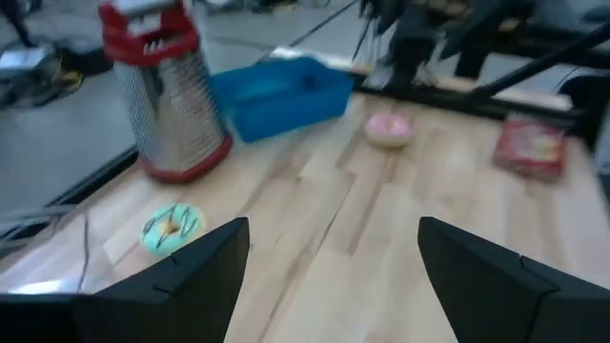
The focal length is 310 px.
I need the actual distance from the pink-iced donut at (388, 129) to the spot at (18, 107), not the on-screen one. 321.2 cm.
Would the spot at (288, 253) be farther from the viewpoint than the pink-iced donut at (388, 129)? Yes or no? No.
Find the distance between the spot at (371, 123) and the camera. 58.1 cm.
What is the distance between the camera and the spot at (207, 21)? 395.3 cm.
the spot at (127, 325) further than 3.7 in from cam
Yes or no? No.
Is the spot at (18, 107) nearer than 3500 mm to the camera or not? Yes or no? Yes.
